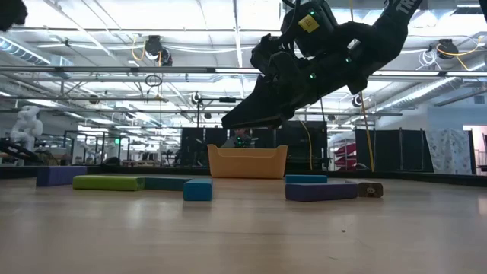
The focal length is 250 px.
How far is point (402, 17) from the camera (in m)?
0.364
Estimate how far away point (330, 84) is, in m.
0.349
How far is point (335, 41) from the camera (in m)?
0.367
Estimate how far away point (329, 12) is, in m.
0.374
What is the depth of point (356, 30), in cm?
34.1
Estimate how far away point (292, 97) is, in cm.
26.8
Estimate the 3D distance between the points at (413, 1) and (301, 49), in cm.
17.8
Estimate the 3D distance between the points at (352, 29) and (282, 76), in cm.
15.4
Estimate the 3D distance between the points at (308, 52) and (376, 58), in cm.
9.7
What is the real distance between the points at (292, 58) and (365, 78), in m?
0.147
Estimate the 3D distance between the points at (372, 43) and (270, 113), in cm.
17.2
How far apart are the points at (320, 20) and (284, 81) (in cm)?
15.0
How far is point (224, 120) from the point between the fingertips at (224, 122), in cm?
1.4
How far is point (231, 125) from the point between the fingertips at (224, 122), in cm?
1.5
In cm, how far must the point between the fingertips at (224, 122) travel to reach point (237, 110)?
3.0
